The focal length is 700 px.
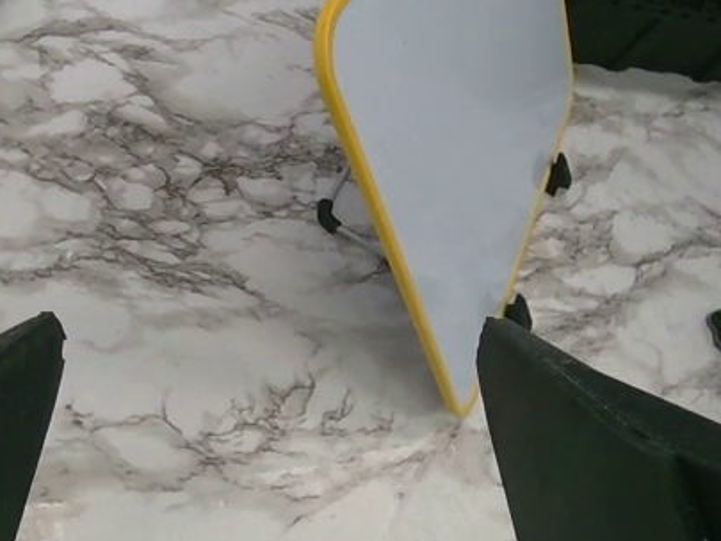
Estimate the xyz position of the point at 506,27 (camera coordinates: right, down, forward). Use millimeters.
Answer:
(93, -157, 453)

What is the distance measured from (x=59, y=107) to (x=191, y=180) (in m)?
0.103

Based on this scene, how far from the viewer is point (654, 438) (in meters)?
0.089

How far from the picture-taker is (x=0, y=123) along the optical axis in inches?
17.10

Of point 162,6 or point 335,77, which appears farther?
point 162,6

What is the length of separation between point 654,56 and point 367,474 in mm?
525

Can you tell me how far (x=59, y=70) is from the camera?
47.0 centimetres

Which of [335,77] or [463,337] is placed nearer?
[335,77]

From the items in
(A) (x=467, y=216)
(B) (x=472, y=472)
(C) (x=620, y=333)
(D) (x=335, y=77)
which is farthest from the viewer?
(C) (x=620, y=333)

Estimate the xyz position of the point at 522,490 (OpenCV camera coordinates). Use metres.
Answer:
(0.029, 0.040, 0.132)

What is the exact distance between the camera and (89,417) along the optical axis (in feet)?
1.239

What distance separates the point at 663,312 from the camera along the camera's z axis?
0.587 meters

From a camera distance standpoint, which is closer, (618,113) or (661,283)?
(661,283)

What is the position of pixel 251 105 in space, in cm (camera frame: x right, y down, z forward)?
(-8.3, -12.5, 52.1)

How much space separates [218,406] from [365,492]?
102mm

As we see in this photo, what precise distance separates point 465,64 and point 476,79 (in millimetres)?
19

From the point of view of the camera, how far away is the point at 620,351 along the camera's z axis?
0.550 m

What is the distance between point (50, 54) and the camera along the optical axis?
1.551 feet

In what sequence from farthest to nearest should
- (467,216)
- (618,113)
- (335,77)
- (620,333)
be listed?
(618,113) > (620,333) > (467,216) > (335,77)

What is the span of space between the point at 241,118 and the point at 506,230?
0.208m

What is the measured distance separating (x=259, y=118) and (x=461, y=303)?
21.3 centimetres

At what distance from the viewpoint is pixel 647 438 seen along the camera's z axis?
0.089 metres

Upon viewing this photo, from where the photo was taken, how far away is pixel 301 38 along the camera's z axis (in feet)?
1.882
